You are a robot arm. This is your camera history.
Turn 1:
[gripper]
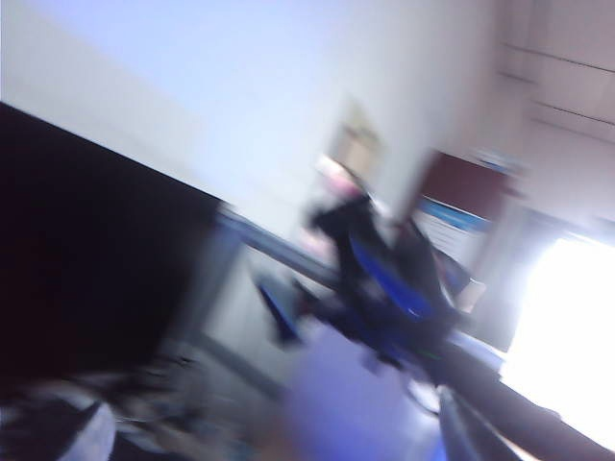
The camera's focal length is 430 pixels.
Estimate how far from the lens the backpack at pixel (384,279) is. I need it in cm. 31.9
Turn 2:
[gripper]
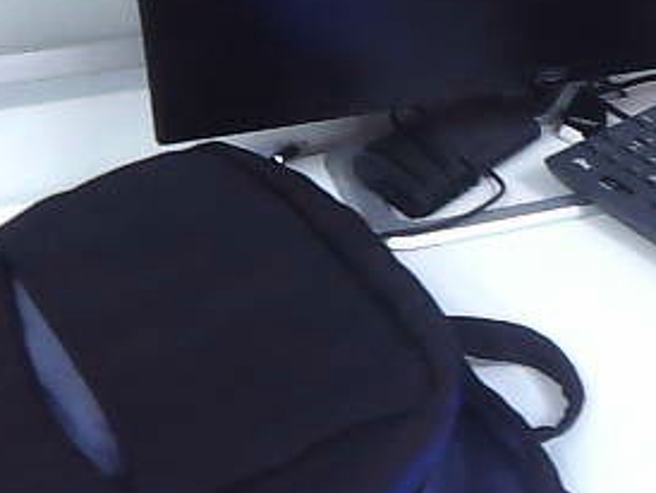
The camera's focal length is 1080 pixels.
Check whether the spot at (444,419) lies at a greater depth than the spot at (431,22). nope
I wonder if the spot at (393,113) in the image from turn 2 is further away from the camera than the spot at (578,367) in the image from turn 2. yep
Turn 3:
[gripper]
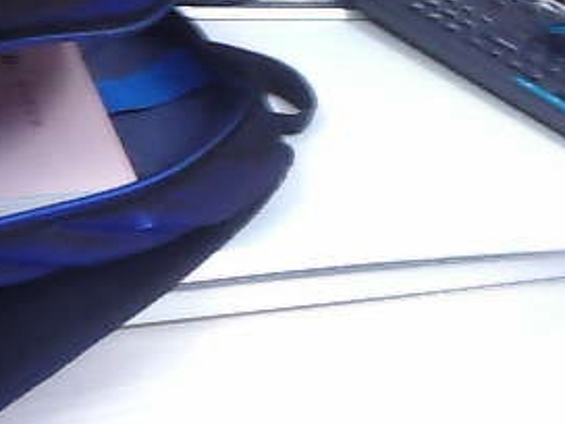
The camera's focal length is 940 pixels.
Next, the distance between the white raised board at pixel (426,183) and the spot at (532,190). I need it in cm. 6.9
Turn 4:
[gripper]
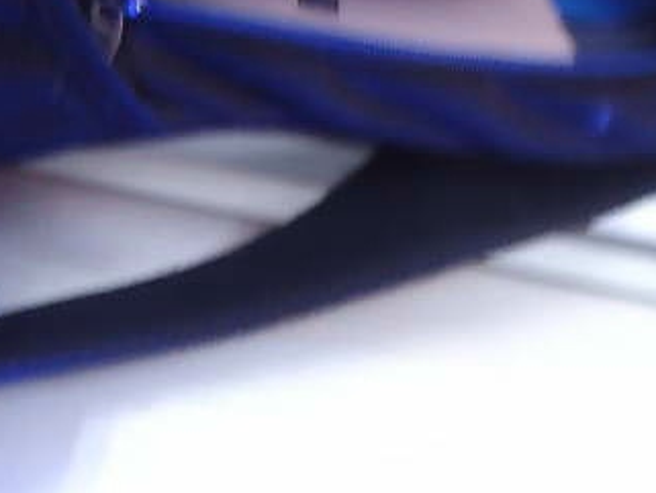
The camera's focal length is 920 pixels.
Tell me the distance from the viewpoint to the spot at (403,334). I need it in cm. 35.8
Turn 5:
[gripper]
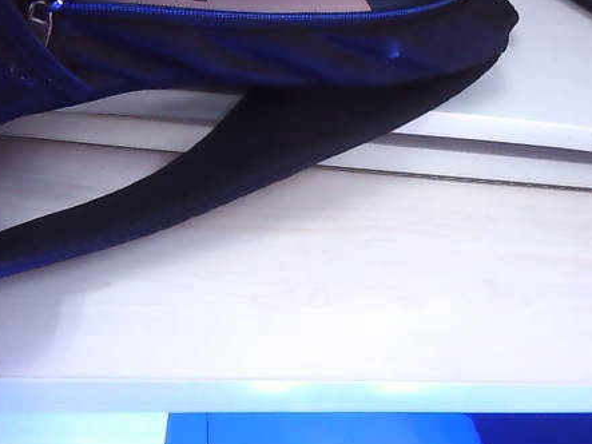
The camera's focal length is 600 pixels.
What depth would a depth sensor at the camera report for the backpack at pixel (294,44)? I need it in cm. 28.7
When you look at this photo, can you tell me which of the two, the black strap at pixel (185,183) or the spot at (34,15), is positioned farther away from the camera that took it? black strap at pixel (185,183)
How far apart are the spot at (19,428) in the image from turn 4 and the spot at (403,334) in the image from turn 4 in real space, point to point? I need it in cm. 14.5
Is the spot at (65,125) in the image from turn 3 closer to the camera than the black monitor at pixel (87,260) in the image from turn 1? yep
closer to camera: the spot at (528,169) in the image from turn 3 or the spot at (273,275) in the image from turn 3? spot at (273,275) in the image from turn 3
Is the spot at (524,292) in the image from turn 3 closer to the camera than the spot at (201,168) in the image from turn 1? yep
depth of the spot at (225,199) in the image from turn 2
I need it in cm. 55.5
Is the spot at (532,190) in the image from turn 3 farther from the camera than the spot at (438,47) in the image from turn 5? yep
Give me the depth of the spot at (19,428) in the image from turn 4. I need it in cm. 28.2
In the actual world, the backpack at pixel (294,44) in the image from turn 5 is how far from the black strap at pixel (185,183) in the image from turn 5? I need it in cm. 8.6
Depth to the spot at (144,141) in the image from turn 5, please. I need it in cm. 36.2
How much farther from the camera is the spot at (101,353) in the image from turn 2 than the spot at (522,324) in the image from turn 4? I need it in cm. 11.2
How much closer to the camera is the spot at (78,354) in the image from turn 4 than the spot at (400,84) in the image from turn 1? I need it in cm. 117.3
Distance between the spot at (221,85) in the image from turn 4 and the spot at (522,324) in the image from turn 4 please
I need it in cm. 16.8
